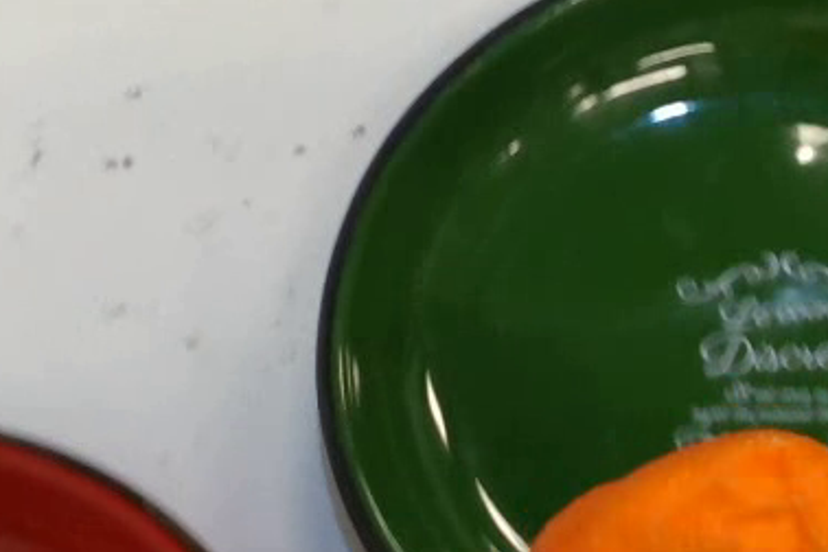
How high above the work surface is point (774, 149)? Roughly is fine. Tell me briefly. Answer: Point (774, 149) is 0 millimetres above the work surface.
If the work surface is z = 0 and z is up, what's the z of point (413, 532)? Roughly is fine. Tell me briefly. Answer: Point (413, 532) is 22 millimetres above the work surface.
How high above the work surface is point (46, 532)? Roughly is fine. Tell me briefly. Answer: Relative to the work surface, the height of point (46, 532) is 20 millimetres.
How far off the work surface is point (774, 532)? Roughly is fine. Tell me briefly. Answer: Relative to the work surface, the height of point (774, 532) is 160 millimetres.
